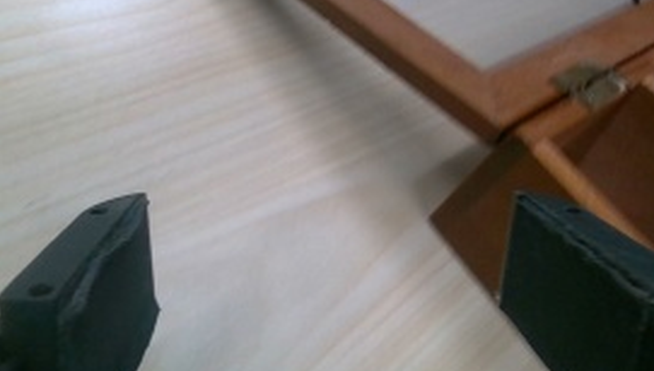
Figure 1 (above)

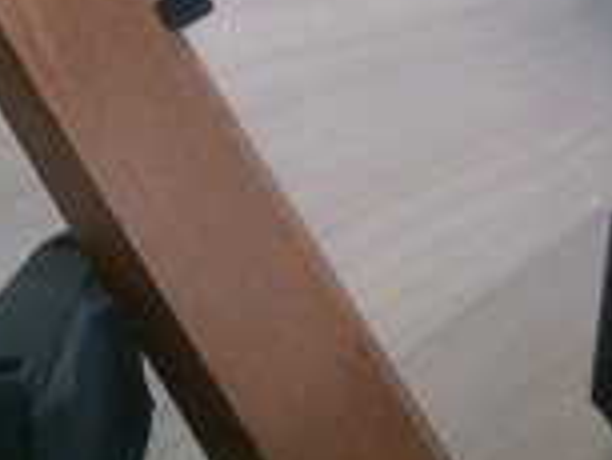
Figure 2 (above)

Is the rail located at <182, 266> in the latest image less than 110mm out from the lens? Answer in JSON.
{"result": true}
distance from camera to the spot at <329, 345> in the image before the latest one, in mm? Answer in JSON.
{"result_mm": 152}
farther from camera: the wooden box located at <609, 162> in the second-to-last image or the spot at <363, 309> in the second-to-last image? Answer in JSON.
{"result": "wooden box located at <609, 162> in the second-to-last image"}
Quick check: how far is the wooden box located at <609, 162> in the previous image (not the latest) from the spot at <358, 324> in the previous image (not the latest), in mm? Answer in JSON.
{"result_mm": 110}
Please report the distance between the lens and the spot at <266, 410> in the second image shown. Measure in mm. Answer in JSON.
{"result_mm": 81}
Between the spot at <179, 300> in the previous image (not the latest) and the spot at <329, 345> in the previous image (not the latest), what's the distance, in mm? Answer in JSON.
{"result_mm": 45}
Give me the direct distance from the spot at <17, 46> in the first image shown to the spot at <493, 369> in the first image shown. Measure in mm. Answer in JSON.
{"result_mm": 189}
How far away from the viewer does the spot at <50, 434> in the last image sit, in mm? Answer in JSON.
{"result_mm": 71}
